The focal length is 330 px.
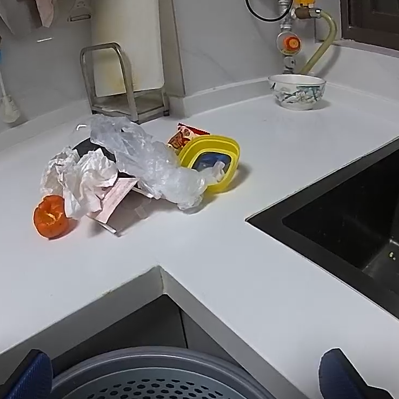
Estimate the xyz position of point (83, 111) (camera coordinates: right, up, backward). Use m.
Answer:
(-0.276, 0.223, -0.759)

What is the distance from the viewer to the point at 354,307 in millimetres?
215

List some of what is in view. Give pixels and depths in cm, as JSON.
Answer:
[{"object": "patterned bowl", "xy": [296, 90], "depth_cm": 59.3}]

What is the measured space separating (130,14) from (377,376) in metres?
0.624

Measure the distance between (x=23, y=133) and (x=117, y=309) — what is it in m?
0.590

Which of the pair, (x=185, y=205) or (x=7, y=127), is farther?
(x=7, y=127)

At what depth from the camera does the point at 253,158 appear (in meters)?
0.442

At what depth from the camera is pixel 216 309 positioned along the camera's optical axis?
0.227 metres

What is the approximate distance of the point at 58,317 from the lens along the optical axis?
229mm

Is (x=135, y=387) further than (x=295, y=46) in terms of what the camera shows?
No

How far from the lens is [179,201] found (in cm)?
32.5

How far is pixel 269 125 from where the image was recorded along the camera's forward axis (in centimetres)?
56.0

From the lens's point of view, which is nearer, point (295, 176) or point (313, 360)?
point (313, 360)

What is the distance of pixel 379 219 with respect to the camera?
1.608 ft

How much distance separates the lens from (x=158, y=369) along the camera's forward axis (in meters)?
0.270

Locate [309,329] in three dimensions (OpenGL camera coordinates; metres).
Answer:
(0.076, -0.085, -0.204)

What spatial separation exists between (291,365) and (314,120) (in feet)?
1.630

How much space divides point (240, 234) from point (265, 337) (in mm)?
115
